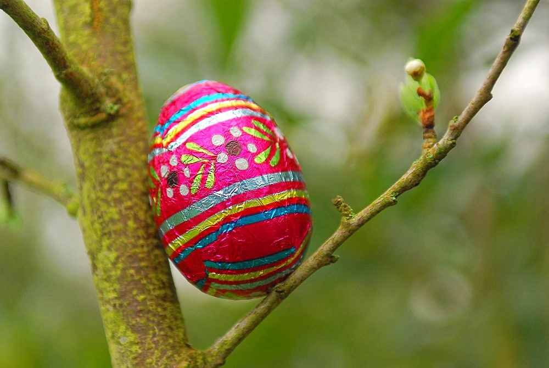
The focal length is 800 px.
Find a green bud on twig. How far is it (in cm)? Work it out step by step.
Location: (413, 87)
Edge pixels: (417, 59), (418, 121)
Apparent size = sqrt((418 - 417)^2 + (121 - 59)^2) = 62 px
Actual size ≈ 1.2 cm
Depth = focal length * actual size / apparent size = 800 * 1.2 / 62 = 15.5 cm
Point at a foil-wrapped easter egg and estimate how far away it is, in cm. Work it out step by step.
Location: (227, 192)
Edge pixels: (194, 83), (258, 296)
Apparent size = sqrt((258 - 194)^2 + (296 - 83)^2) = 222 px
Actual size ≈ 4.6 cm
Depth = focal length * actual size / apparent size = 800 * 4.6 / 222 = 16.6 cm
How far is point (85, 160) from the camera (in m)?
0.18
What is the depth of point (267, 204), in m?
0.16
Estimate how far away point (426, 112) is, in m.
0.16
